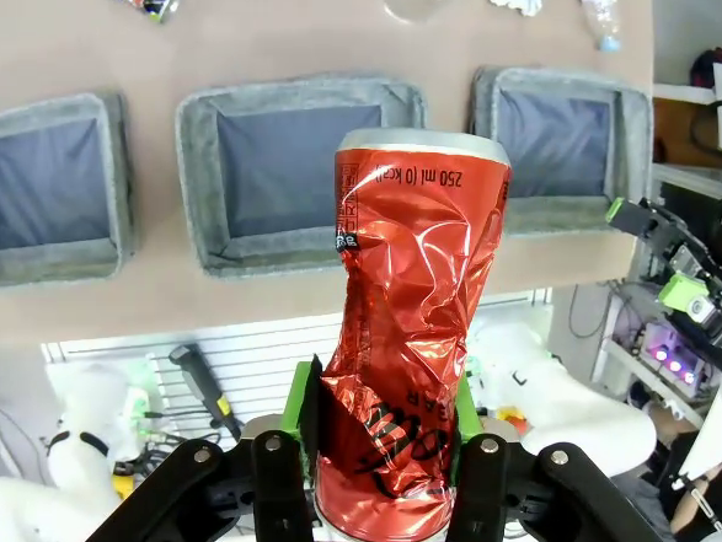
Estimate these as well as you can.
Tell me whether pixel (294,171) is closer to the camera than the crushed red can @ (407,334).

No

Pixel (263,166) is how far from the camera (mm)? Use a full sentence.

Measured from the camera, pixel (263,166) is 547 mm away.

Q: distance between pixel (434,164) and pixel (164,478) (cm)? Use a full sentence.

Taking depth into account, pixel (434,164) and pixel (164,478) are 10.1 cm apart.

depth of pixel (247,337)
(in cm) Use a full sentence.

Relative to the camera, pixel (247,337) sits at a depth of 80.2 cm.

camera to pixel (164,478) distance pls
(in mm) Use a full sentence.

In camera coordinates, pixel (164,478) has a depth of 91 mm.

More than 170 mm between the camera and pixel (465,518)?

No

